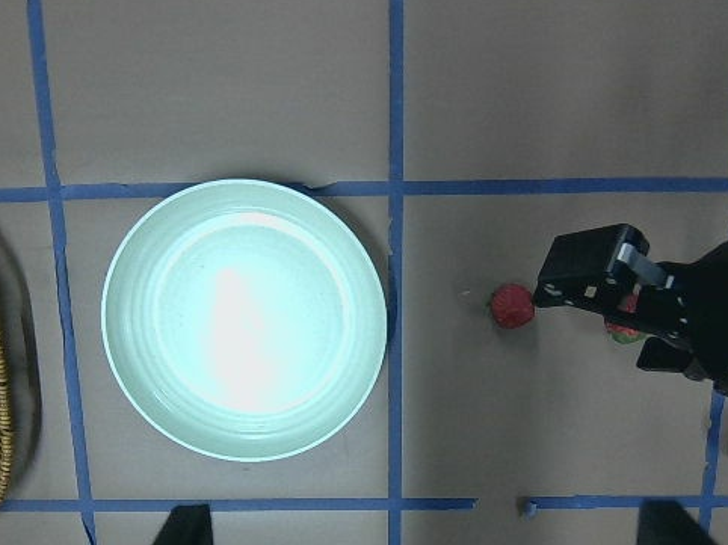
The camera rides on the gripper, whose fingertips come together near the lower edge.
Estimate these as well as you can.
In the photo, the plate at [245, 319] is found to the left of the gripper.
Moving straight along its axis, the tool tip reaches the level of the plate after 34.4 cm.
